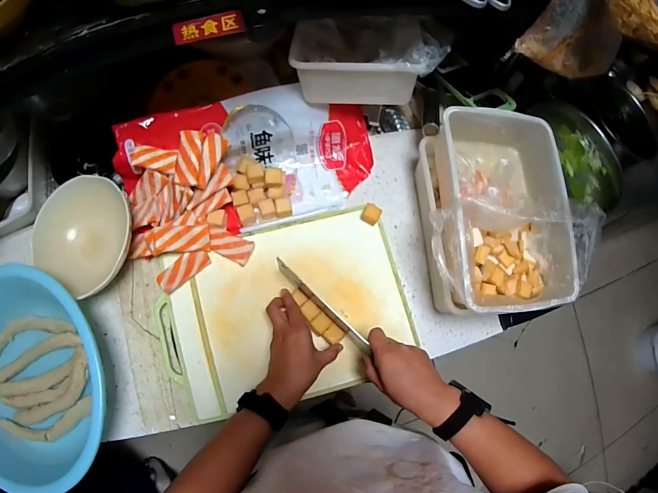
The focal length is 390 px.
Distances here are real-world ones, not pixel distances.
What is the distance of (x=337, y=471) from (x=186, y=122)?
0.52m

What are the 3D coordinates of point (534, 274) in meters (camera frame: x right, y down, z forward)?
(0.317, 0.039, 0.538)

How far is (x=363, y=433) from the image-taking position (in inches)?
16.27

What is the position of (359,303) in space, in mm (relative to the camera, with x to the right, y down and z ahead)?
(47, 86, 579)

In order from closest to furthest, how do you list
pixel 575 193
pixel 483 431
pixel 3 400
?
pixel 483 431 → pixel 3 400 → pixel 575 193

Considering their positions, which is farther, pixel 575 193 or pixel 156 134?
pixel 575 193

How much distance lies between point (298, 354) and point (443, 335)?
25.5 centimetres

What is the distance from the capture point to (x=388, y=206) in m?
0.65

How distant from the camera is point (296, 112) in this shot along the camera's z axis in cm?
59.8

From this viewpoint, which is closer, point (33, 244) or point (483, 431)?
point (483, 431)

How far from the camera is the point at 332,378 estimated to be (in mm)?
540

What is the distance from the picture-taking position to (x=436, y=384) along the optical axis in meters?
0.42

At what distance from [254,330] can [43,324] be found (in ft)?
1.19

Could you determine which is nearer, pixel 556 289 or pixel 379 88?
pixel 556 289

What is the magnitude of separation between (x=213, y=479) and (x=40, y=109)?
2.224 ft

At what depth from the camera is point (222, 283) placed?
0.56 m

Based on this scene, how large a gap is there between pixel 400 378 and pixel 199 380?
0.956 ft

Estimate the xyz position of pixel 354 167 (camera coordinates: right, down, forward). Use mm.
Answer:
(43, -135, 654)

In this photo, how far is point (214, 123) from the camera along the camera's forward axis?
554mm

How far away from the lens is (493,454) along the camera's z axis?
36.0 centimetres

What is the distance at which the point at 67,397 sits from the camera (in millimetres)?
461

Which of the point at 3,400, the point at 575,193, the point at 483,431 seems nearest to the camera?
the point at 483,431

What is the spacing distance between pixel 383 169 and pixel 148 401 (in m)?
0.55
